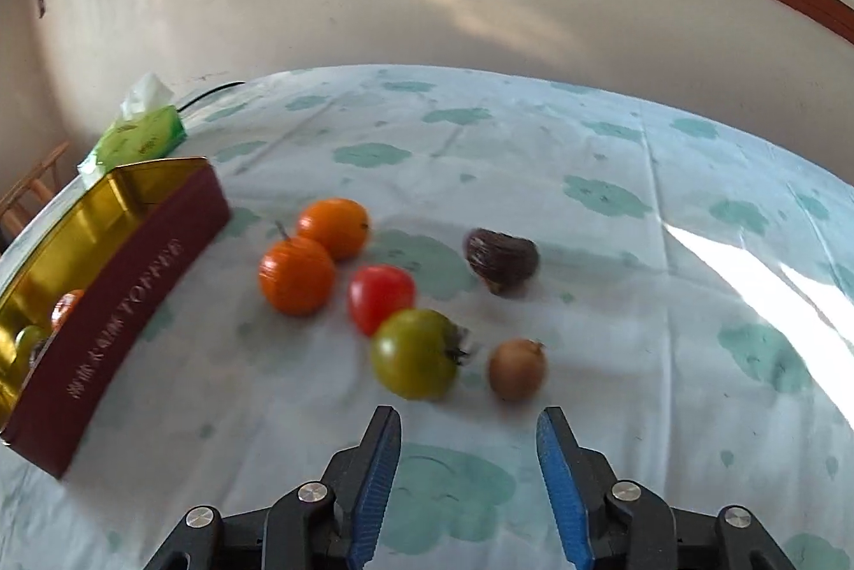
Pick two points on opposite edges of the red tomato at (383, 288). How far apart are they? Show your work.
True span ≈ 3.2 cm
Edges: (349, 313), (407, 272)
Apparent span = √((407 − 349)² + (313 − 272)²) = 71 px
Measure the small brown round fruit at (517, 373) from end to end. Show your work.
True span ≈ 2.5 cm
Edges: (517, 338), (517, 401)
Apparent span = 401 − 338 = 63 px
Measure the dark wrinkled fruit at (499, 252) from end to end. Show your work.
True span ≈ 3.4 cm
Edges: (478, 228), (524, 281)
Apparent span = √((524 − 478)² + (281 − 228)²) = 70 px
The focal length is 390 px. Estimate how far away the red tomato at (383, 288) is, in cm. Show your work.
Distance from the camera = focal length × true span / apparent span = 390 × 3.2 / 71 = 17.6 cm
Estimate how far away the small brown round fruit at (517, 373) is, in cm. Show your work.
Distance from the camera = focal length × true span / apparent span = 390 × 2.5 / 63 = 15.5 cm
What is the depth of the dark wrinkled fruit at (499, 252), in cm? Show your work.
Distance from the camera = focal length × true span / apparent span = 390 × 3.4 / 70 = 18.9 cm
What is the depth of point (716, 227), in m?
0.24
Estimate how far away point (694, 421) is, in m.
0.15
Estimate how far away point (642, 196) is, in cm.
26.1
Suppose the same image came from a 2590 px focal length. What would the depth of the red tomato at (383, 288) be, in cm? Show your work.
Distance from the camera = focal length × true span / apparent span = 2590 × 3.2 / 71 = 116.7 cm
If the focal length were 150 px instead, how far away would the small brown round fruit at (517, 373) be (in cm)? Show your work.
Distance from the camera = focal length × true span / apparent span = 150 × 2.5 / 63 = 6.0 cm
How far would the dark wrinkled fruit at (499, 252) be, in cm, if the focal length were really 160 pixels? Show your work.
Distance from the camera = focal length × true span / apparent span = 160 × 3.4 / 70 = 7.8 cm
